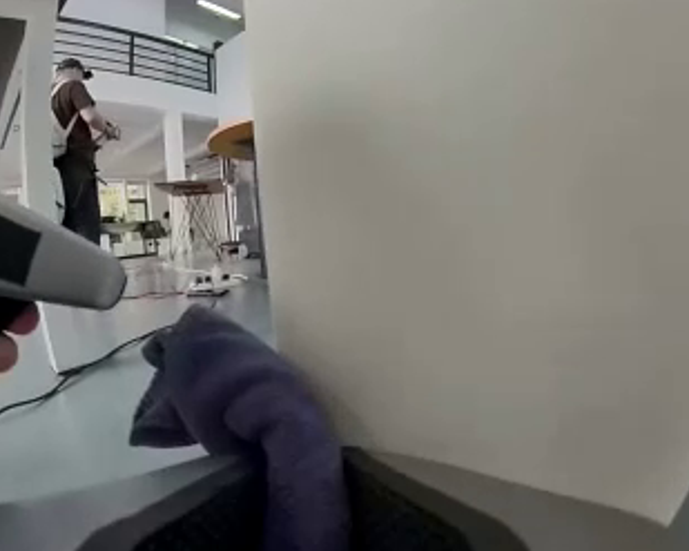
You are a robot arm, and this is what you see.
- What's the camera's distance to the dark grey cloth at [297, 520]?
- 82 millimetres
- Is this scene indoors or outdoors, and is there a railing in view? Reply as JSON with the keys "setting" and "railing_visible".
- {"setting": "indoors", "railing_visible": true}
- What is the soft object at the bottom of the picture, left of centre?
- It is a dark bluish-purple cloth.
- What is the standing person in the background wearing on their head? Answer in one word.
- Cap
